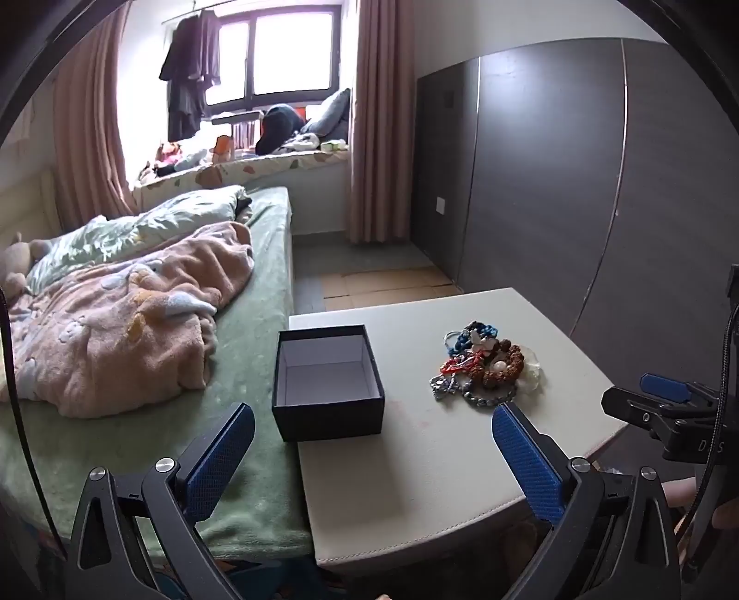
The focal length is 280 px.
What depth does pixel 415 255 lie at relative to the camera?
1767 millimetres

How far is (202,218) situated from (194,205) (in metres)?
0.126

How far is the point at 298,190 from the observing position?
64.12 inches

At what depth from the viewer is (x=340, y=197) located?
173.2 cm

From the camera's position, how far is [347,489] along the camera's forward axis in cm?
22.8

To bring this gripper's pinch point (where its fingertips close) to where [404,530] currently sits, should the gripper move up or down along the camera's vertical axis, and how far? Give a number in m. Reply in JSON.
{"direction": "down", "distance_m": 0.143}

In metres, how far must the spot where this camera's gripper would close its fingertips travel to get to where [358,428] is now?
0.155

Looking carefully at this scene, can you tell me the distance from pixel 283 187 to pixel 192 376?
147.2 cm

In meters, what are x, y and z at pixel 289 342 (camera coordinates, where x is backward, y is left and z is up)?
(-0.330, 0.099, -0.025)

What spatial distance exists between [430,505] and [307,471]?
11.9 centimetres

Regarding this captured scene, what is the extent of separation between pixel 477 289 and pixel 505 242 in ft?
0.998

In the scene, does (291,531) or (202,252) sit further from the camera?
(202,252)

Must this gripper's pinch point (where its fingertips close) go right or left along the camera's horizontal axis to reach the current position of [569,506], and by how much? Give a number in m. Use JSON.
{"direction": "right", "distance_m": 0.050}

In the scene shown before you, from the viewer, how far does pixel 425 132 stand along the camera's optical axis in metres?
1.432

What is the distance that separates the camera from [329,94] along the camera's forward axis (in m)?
1.969

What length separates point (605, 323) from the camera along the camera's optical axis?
0.598 m

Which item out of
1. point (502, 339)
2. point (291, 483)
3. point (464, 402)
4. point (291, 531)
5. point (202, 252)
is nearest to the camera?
point (291, 531)

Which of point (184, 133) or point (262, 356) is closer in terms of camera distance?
point (262, 356)

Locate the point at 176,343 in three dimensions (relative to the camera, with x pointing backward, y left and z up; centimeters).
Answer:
(-30.1, 25.0, -2.8)

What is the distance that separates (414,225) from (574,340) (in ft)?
4.560

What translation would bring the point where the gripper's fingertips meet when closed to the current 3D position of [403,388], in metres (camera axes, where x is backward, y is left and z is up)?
(-0.204, -0.038, -0.047)

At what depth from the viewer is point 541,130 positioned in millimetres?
659

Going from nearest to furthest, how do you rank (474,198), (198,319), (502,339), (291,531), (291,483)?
1. (291,531)
2. (291,483)
3. (198,319)
4. (502,339)
5. (474,198)

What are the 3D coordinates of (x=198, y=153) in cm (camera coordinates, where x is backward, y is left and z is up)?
(-168.7, 140.2, 136.4)

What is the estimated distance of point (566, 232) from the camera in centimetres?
69.5

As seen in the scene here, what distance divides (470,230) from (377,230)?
2.325ft

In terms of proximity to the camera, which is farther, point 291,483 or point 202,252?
point 202,252
